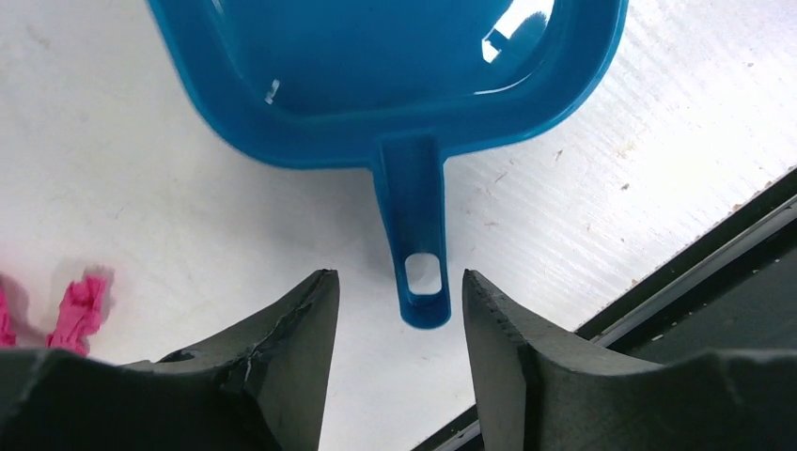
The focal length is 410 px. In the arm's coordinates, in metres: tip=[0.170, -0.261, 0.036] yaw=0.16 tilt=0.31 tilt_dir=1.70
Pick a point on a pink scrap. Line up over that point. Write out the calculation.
Pink scrap: at (80, 301)
Where the gripper would land: (399, 280)
Gap right in the picture: about -0.136 m
Gap up in the picture: about -0.022 m
Picture right, in the arm's axes = (cos(yaw), sin(yaw)) = (cos(0.16), sin(0.16)) = (0.987, 0.159)
Picture up, in the arm's axes = (-sin(yaw), cos(yaw)) = (-0.159, 0.987)
Move = gap right * picture right + gap up * picture up = -0.136 * (0.987, 0.159) + (-0.022) * (-0.159, 0.987) = (-0.131, -0.043) m
Goal = tip + move = (0.170, -0.261) + (-0.131, -0.043) = (0.039, -0.304) m
Length of the move = sqrt((-0.131)^2 + (-0.043)^2) = 0.138 m
Already lined up (within 0.02 m)? 0.138 >= 0.02, so no
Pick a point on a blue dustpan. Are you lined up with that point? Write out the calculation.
Blue dustpan: at (395, 76)
Where the gripper would land: (399, 280)
Gap right in the picture: about 0.000 m
Gap up in the picture: about 0.068 m
Picture right, in the arm's axes = (cos(yaw), sin(yaw)) = (cos(0.16), sin(0.16)) = (0.987, 0.159)
Picture up, in the arm's axes = (-sin(yaw), cos(yaw)) = (-0.159, 0.987)
Move = gap right * picture right + gap up * picture up = 0.000 * (0.987, 0.159) + 0.068 * (-0.159, 0.987) = (-0.011, 0.067) m
Goal = tip + move = (0.170, -0.261) + (-0.011, 0.067) = (0.159, -0.194) m
Length of the move = sqrt((-0.011)^2 + 0.067^2) = 0.068 m
Lined up (within 0.02 m)? 0.068 >= 0.02, so no
